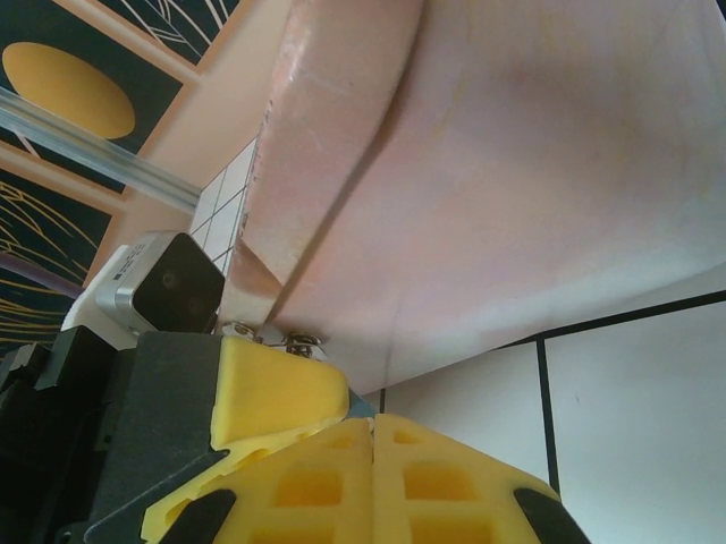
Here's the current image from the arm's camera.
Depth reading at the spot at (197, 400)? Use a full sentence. The spot at (197, 400) lies at roughly 4.7 in from the camera.
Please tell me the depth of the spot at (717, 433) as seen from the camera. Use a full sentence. The distance between the lens and the spot at (717, 433) is 5.5 in.
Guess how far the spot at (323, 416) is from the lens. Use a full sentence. The image puts the spot at (323, 416) at a depth of 5.0 in.
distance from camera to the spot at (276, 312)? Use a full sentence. The spot at (276, 312) sits 5.3 in from the camera.
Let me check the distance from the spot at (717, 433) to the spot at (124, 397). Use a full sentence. Taking depth into account, the spot at (717, 433) and the spot at (124, 397) are 7.3 in apart.
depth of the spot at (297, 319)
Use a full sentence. From where the picture was taken, the spot at (297, 319) is about 5.5 in away.
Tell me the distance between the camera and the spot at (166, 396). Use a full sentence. The estimated depth of the spot at (166, 396) from the camera is 4.8 in.
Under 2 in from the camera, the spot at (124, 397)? No.
